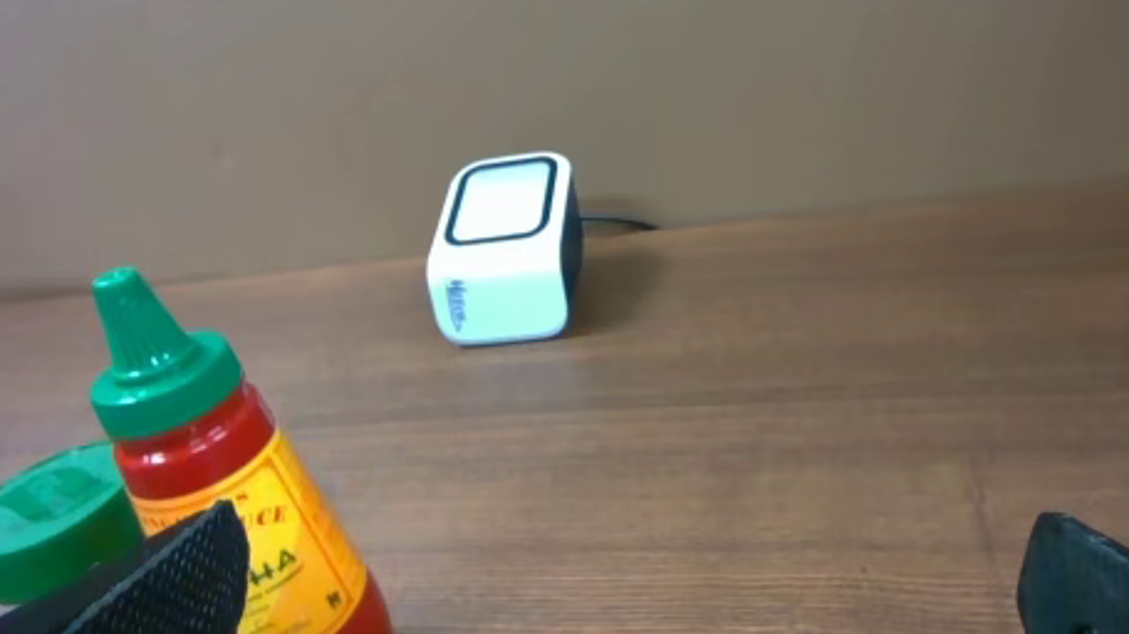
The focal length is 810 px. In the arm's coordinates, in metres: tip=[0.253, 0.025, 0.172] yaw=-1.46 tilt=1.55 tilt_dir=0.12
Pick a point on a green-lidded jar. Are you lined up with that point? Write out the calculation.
Green-lidded jar: at (55, 526)
Where the gripper would land, going straight down: below the picture
Offset right in the picture ~ -0.236 m
Offset up in the picture ~ 0.148 m
Picture right, in the arm's axes = (cos(yaw), sin(yaw)) = (cos(-1.46), sin(-1.46)) = (0.111, -0.994)
Picture up, in the arm's axes = (-sin(yaw), cos(yaw)) = (0.994, 0.111)
Move = offset right * picture right + offset up * picture up = -0.236 * (0.111, -0.994) + 0.148 * (0.994, 0.111) = (0.121, 0.251) m
New position = tip + move = (0.253, 0.025) + (0.121, 0.251) = (0.374, 0.276) m
Length of the move = sqrt(0.121**2 + 0.251**2) = 0.279 m
Lined up (within 0.02 m)? 0.279 >= 0.02, so no
